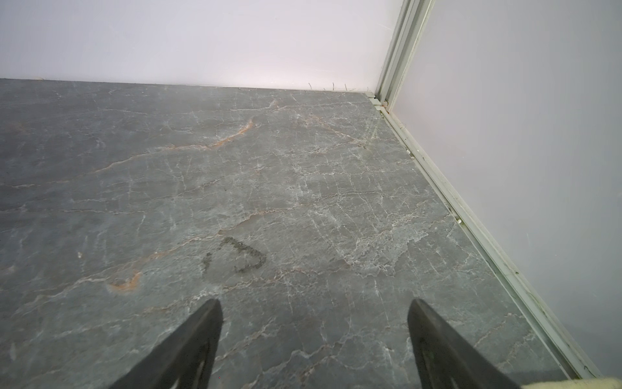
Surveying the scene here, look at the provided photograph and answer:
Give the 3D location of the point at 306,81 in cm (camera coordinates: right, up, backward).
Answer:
(-1.6, 19.4, -43.1)

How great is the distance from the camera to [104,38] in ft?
1.053

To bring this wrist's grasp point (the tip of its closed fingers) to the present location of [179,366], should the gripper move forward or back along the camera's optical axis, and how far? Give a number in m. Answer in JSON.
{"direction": "back", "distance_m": 0.027}

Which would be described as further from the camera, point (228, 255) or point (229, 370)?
point (228, 255)

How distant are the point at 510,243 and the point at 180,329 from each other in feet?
1.137

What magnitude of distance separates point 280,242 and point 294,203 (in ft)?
0.147

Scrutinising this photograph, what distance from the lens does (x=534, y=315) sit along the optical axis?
19.8cm

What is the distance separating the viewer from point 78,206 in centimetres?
19.3

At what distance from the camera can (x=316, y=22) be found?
367 mm

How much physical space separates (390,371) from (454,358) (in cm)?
10.7

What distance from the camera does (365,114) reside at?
1.217 feet

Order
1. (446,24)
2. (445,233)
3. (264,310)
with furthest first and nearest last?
(446,24) > (445,233) > (264,310)

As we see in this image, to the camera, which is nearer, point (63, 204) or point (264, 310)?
point (264, 310)

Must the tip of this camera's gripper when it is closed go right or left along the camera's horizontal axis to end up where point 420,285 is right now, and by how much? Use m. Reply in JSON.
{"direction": "right", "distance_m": 0.093}

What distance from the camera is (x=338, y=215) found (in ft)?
0.741

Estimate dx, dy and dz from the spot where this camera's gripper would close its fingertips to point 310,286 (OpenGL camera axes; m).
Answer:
(-0.002, -0.024, -0.082)

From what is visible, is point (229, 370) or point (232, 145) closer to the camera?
point (229, 370)

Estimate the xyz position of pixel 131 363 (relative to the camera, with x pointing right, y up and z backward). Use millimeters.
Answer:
(-111, -100, -132)

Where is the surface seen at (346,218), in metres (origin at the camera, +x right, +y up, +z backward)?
(0.033, -0.030, -0.225)

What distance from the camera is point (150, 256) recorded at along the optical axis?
0.571 ft

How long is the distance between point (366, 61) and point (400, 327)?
42.9 centimetres

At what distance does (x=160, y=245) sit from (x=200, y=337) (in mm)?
133

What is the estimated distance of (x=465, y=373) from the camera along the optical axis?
0.200 feet

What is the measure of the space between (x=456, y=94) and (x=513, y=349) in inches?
11.79

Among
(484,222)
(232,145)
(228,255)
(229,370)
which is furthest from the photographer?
(484,222)

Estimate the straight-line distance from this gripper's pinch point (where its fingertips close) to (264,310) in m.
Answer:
0.083

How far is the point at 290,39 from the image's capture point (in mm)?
376
